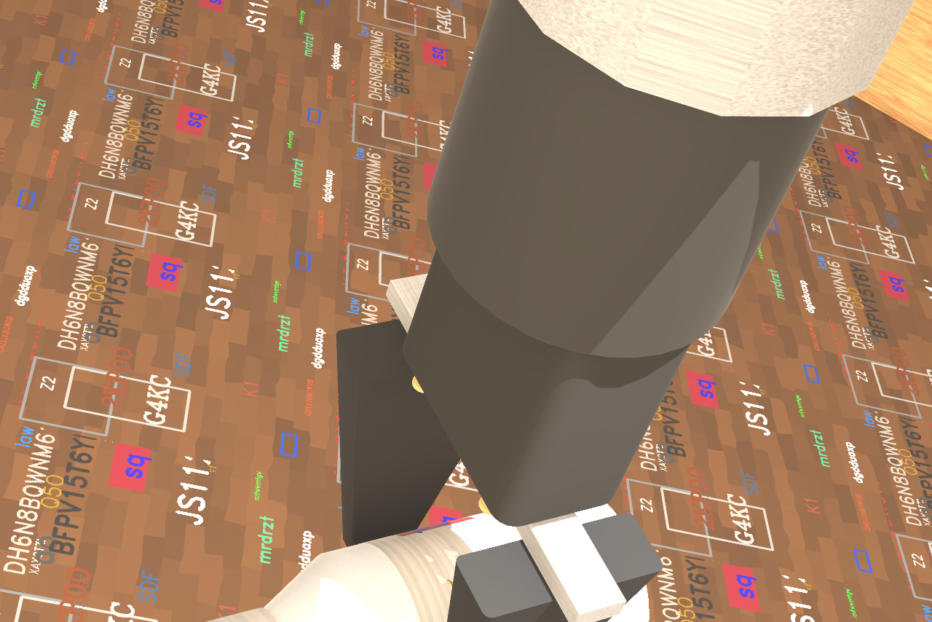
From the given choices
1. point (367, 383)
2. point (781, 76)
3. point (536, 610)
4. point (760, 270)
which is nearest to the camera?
point (781, 76)

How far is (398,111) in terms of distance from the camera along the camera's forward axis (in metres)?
2.81

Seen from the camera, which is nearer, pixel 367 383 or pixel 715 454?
pixel 367 383

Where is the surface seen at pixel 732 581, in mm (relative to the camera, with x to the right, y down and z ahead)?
(316, 321, 2187)

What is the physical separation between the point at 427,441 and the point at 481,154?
0.422 feet

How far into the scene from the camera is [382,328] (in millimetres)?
420

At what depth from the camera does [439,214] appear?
1.123 ft

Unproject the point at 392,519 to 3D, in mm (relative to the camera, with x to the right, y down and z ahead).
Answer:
(-18, 52, 458)

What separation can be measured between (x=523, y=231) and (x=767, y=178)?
43 mm

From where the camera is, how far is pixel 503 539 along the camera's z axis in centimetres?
45.0

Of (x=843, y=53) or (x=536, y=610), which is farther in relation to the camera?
(x=536, y=610)

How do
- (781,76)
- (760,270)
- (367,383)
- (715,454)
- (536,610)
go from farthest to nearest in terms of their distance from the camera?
1. (760,270)
2. (715,454)
3. (367,383)
4. (536,610)
5. (781,76)

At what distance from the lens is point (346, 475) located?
444mm

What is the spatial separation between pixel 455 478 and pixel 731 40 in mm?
1923

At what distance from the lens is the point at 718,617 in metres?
2.13

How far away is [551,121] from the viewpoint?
0.31 m

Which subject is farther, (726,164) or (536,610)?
(536,610)

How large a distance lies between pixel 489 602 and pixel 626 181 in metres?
0.11

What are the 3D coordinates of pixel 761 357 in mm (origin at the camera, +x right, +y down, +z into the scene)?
(412, 65, 2574)

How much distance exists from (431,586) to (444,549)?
0.49 inches

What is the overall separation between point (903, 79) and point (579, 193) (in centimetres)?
305.7

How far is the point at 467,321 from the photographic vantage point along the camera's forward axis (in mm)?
373

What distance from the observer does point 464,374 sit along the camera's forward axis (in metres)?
0.38
